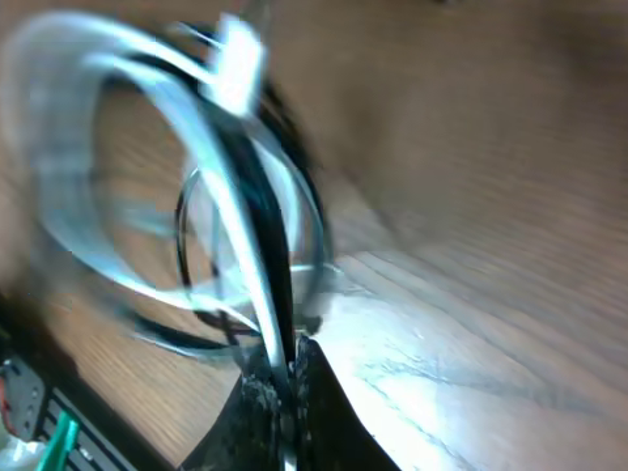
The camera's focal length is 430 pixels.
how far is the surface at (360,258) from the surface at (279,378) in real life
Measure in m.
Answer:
0.180 m
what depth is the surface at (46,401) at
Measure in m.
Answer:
0.362 m
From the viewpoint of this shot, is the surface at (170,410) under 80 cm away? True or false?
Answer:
true
